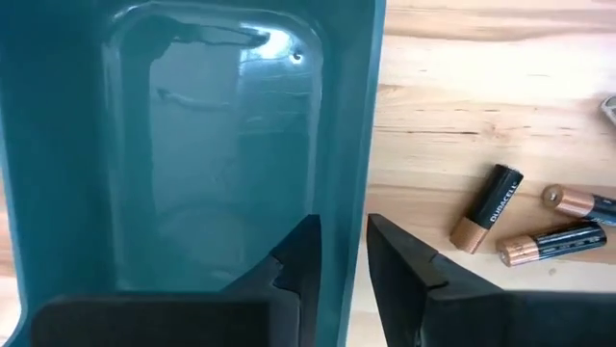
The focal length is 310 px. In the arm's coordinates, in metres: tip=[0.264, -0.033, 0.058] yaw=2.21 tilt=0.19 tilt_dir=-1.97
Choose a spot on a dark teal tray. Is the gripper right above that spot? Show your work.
Dark teal tray: pixel (189, 106)
Spot straight below the gripper: (341, 229)
Error right in the image ≈ -0.081 m
Error up in the image ≈ 0.042 m
Image right, in the arm's axes = (cos(yaw), sin(yaw)) = (cos(2.21), sin(2.21)) = (-0.597, 0.803)
Image up, in the arm's axes = (-sin(yaw), cos(yaw)) = (-0.803, -0.597)
Move = error right × image right + error up × image up = -0.081 × (-0.597, 0.803) + 0.042 × (-0.803, -0.597) = (0.015, -0.090) m
Goal = tip + move = (0.264, -0.033) + (0.015, -0.090) = (0.279, -0.123) m
Length of the move = √(0.015² + (-0.090)²) = 0.091 m
Lined up (within 0.02 m)? 0.091 ≥ 0.02, so no
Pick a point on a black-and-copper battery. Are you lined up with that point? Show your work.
Black-and-copper battery: pixel (469, 232)
Spot straight below the gripper: (341, 229)
Error right in the image ≈ 0.066 m
Error up in the image ≈ -0.020 m
Image right, in the arm's axes = (cos(yaw), sin(yaw)) = (cos(2.21), sin(2.21)) = (-0.597, 0.803)
Image up, in the arm's axes = (-sin(yaw), cos(yaw)) = (-0.803, -0.597)
Move = error right × image right + error up × image up = 0.066 × (-0.597, 0.803) + (-0.020) × (-0.803, -0.597) = (-0.023, 0.065) m
Goal = tip + move = (0.264, -0.033) + (-0.023, 0.065) = (0.241, 0.032) m
Length of the move = √((-0.023)² + 0.065²) = 0.069 m
Lined up (within 0.02 m)? 0.069 ≥ 0.02, so no
